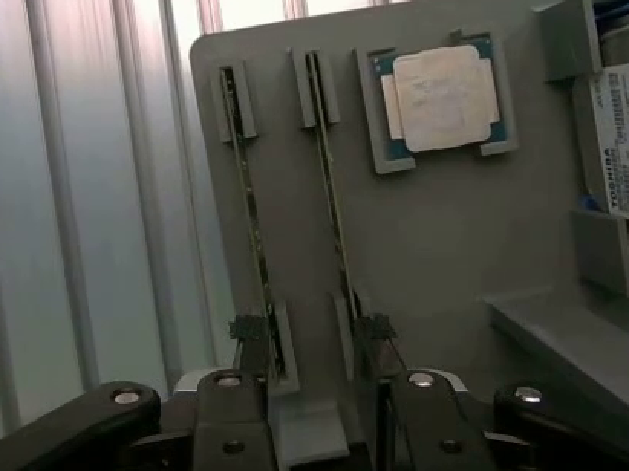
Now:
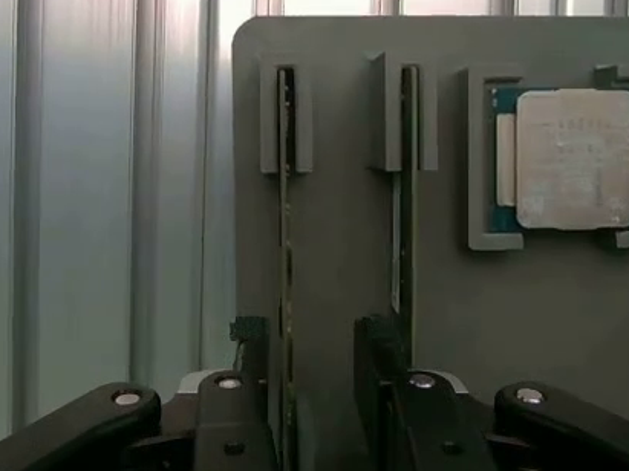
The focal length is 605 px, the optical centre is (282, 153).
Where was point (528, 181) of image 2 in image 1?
[410, 119]
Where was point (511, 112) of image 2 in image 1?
[390, 73]
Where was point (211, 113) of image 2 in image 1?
[183, 109]
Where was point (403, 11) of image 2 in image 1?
[307, 13]
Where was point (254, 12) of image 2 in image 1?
[202, 33]
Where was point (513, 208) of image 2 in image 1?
[402, 140]
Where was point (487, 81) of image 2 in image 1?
[369, 54]
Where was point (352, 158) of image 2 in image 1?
[286, 124]
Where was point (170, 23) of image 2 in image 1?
[144, 50]
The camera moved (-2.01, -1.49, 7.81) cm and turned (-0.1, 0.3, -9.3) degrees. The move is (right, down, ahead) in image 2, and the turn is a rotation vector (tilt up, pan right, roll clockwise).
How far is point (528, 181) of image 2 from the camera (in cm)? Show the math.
In image 1: (410, 119)
Lens distortion: small
Corrected for the turn = (410, 119) rotated by (0.1, -0.3, 9.3) degrees = (411, 139)
Disparity in x = 411 - 528 = -117 px
Pixels from centre = 411 - 282 = 129 px
Depth = (focal length * move right - pixels from centre * move ahead) / disparity = (605 * (-2.01) - 129 * 7.81) / (-117) = (-1216.05 - 1007.49) / (-117) = -2223.54 / (-117) = 19.0 cm
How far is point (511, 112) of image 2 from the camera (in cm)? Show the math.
In image 1: (390, 73)
Lens distortion: small
Corrected for the turn = (390, 73) rotated by (0.1, -0.3, 9.3) degrees = (398, 90)
Disparity in x = 398 - 511 = -113 px
Pixels from centre = 398 - 282 = 116 px
Depth = (focal length * move right - pixels from centre * move ahead) / disparity = (605 * (-2.01) - 116 * 7.81) / (-113) = (-1216.05 - 905.96) / (-113) = -2122.01 / (-113) = 18.8 cm
